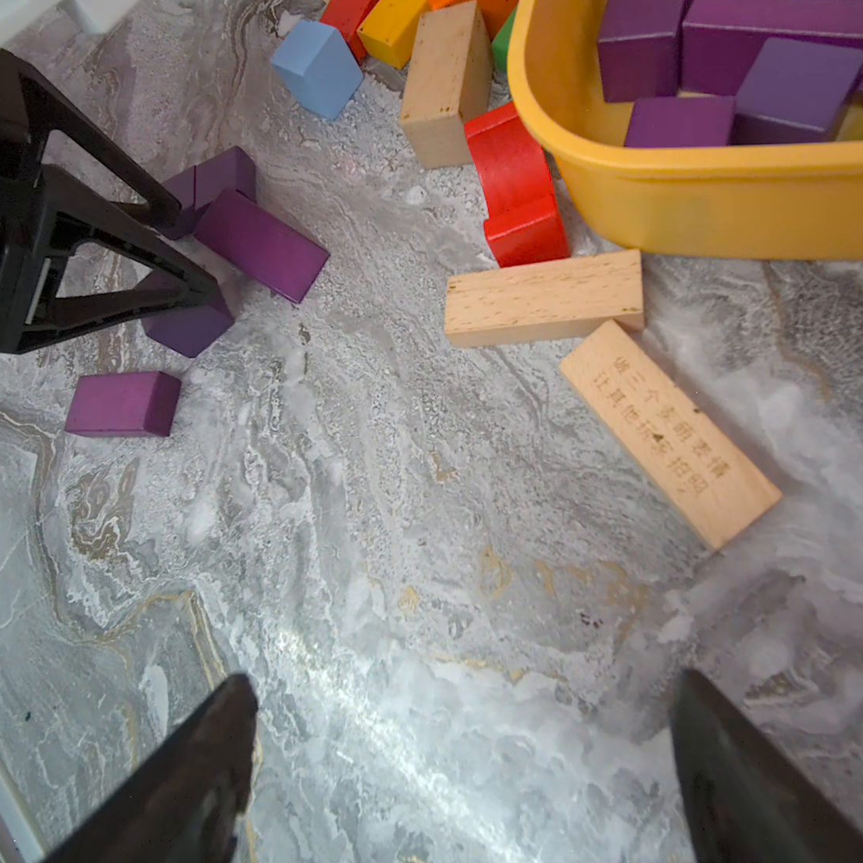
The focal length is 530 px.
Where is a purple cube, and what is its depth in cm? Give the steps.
Pixel: (123, 404)
Edges: (123, 373), (123, 436)
Size in the image = 436 - 373 = 63 px
True size ≈ 3.1 cm
Depth = focal length * true size / size in the image = 530 * 3.1 / 63 = 26.1 cm
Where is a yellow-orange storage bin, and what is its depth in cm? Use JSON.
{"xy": [649, 195], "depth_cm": 15.6}
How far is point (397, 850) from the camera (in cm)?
17.3
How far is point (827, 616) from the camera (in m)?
0.152
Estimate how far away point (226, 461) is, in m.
0.247
